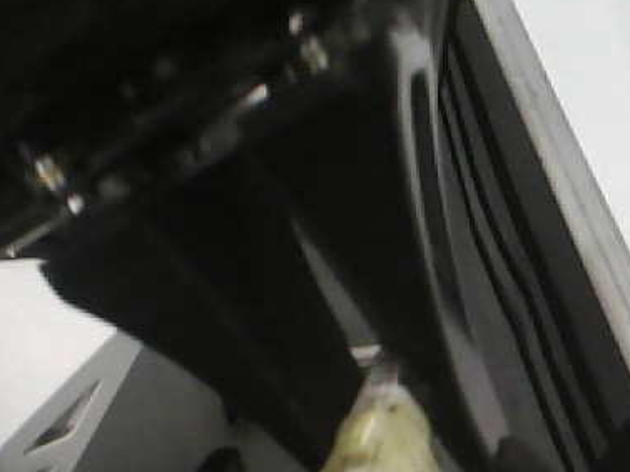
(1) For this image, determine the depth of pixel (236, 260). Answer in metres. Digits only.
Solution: 0.127
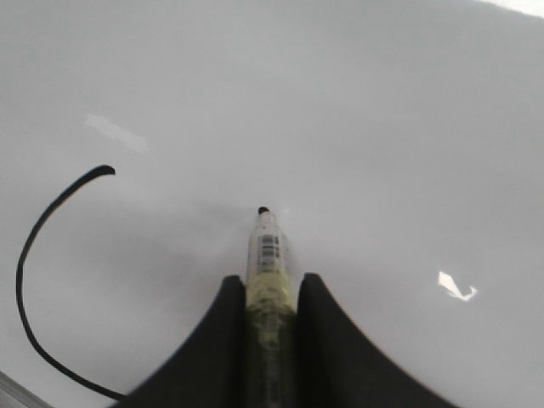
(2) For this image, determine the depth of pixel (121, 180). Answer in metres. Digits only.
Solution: 0.186
